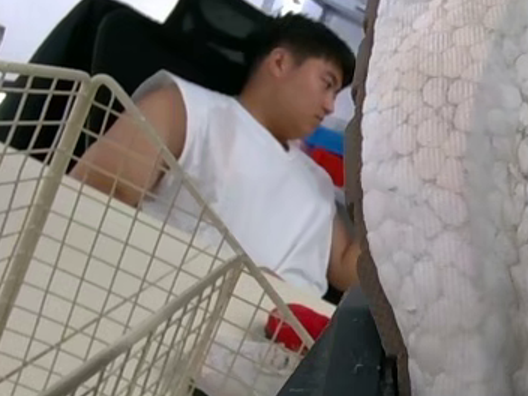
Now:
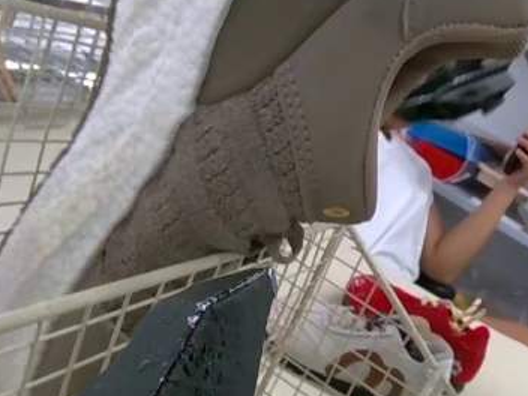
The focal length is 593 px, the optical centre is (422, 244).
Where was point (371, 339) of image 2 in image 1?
hidden
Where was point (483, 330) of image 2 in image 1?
hidden
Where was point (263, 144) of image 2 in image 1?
moved
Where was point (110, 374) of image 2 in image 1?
on the gripper
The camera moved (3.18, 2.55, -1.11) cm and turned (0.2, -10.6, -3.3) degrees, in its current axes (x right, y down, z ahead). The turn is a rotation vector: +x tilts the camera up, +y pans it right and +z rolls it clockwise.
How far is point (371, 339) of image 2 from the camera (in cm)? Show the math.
Match in image 1: hidden, so can't triangulate
Estimated depth ≈ 47.9 cm
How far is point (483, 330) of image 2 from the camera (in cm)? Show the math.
Match in image 1: hidden, so can't triangulate
Estimated depth ≈ 58.9 cm
